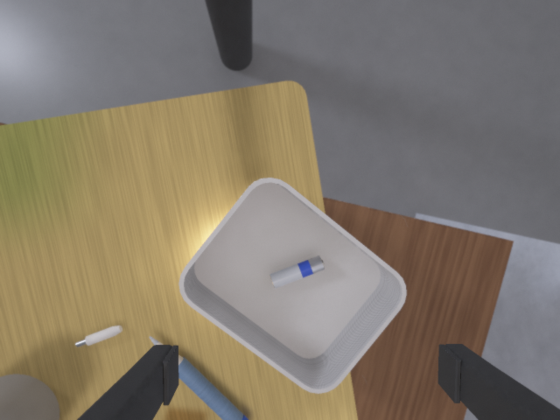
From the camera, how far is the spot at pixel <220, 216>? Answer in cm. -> 34.2 centimetres
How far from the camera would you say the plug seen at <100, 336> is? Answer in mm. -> 334 millimetres
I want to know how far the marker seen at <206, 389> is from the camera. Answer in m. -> 0.340 metres
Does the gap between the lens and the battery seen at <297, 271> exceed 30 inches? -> No
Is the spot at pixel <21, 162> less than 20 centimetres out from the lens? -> No
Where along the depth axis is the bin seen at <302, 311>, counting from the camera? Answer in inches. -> 13.9 inches
